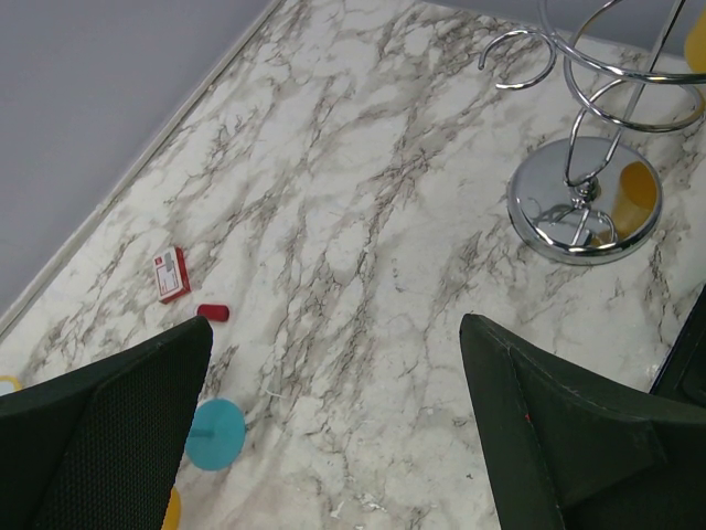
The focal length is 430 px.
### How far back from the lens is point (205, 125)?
664 mm

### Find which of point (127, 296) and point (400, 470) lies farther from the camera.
Point (127, 296)

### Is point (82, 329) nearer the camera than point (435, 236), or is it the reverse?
Point (435, 236)

